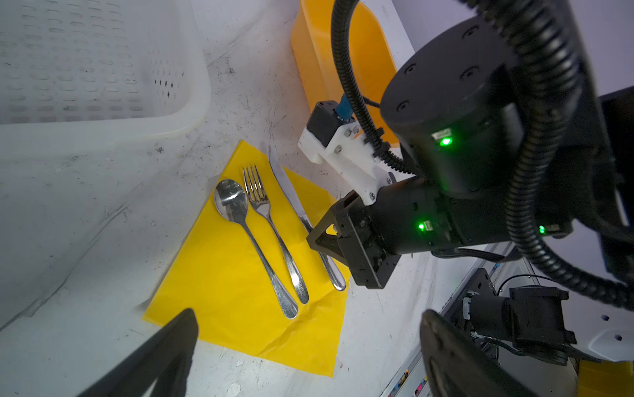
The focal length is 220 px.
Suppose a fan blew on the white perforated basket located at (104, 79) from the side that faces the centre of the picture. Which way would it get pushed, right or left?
left
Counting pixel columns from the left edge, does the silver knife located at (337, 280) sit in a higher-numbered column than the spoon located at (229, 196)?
yes
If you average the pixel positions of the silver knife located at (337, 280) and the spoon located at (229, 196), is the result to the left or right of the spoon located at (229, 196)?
right
